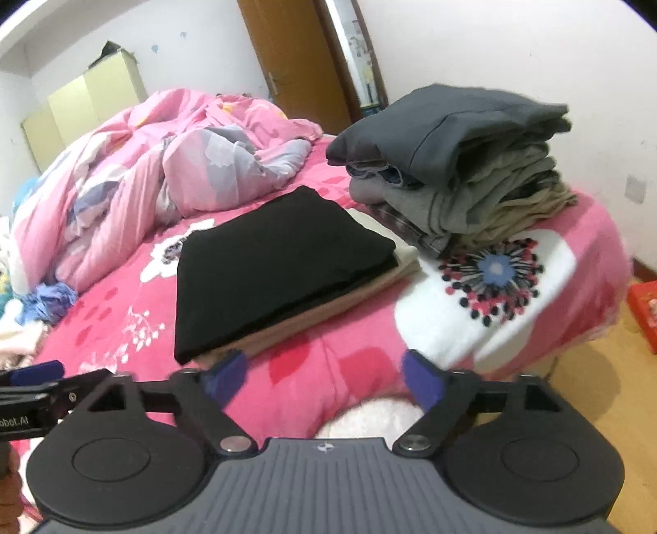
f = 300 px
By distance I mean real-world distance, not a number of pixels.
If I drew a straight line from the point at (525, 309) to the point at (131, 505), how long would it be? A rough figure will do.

roughly 0.34m

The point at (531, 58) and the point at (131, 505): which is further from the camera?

the point at (531, 58)

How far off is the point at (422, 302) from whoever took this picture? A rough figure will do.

roughly 0.28m

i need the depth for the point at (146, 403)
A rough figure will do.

roughly 0.07m

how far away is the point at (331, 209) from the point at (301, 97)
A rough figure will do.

roughly 2.38m

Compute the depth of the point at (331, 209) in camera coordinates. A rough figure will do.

roughly 0.37m

